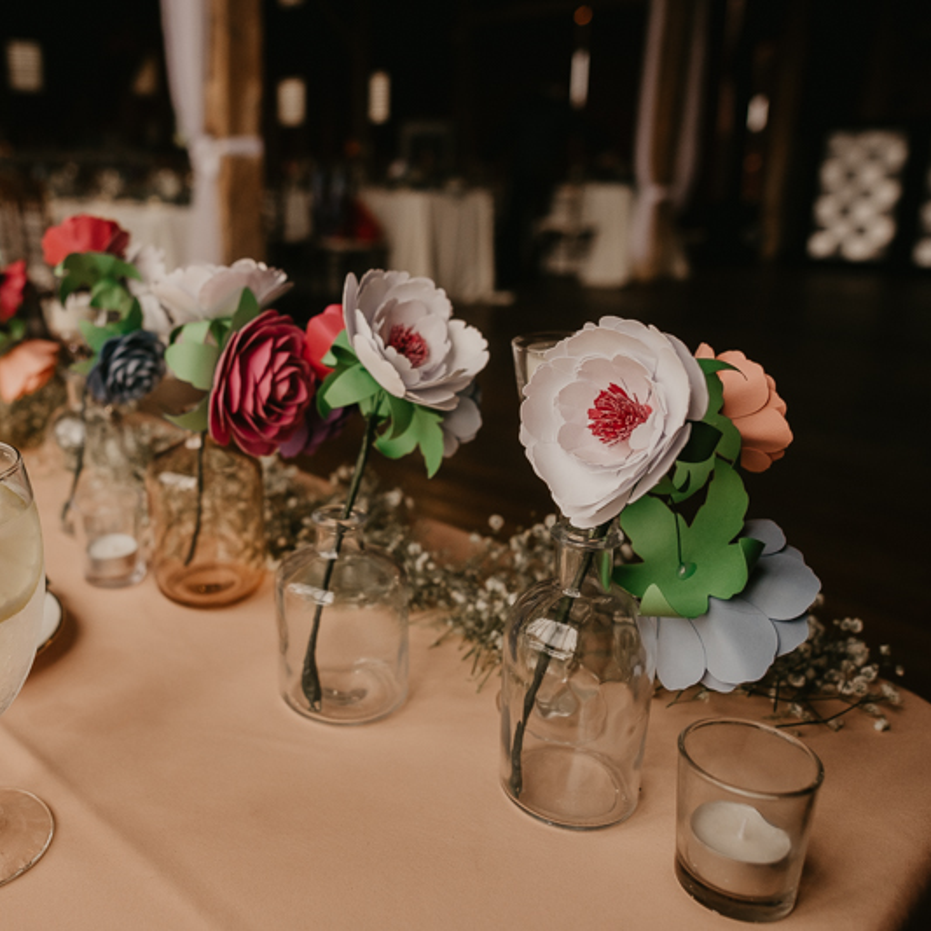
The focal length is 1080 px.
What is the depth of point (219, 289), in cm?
53.9
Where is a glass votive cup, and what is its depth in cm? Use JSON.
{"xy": [743, 816], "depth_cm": 39.5}
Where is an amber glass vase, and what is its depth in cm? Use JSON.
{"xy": [206, 523], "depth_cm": 65.5}
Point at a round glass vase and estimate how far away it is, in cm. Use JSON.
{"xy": [573, 689], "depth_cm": 46.0}
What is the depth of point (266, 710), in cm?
52.9
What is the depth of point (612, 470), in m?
0.40
